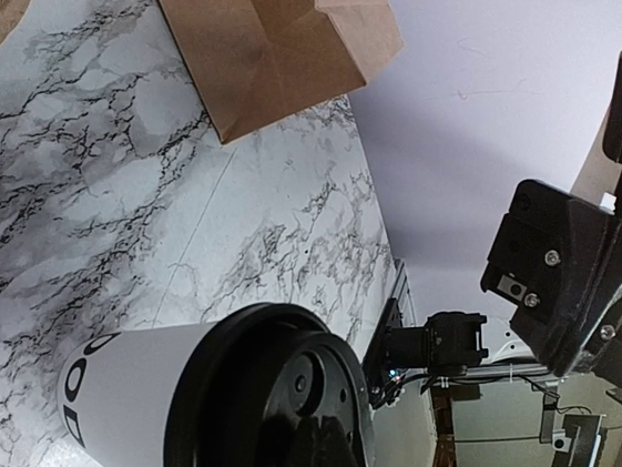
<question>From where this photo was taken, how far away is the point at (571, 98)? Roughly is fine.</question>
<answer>0.48m</answer>
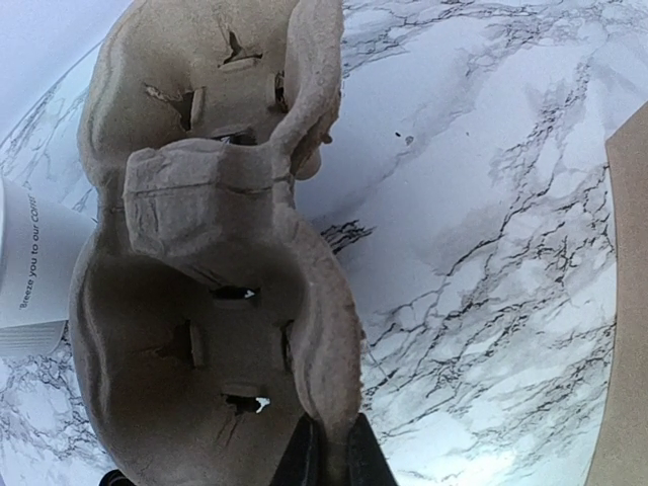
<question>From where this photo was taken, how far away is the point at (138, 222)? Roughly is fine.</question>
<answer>0.08m</answer>
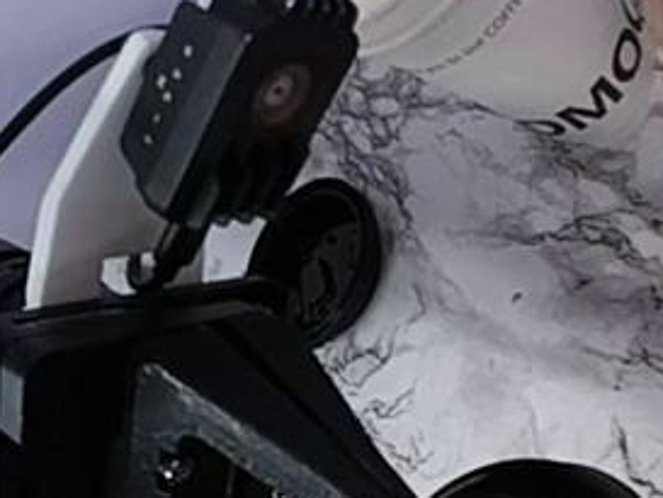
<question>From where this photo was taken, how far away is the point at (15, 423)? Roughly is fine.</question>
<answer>0.15m</answer>
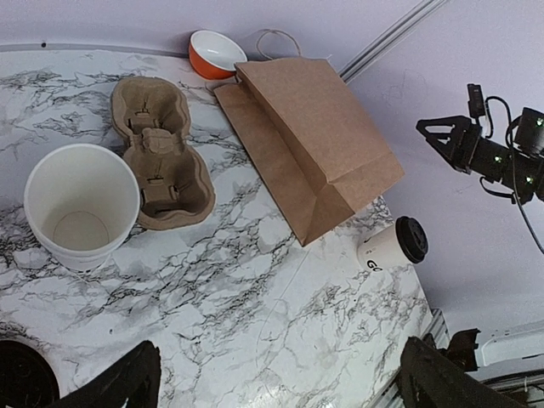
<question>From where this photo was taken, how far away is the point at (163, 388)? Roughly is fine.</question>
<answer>0.25m</answer>
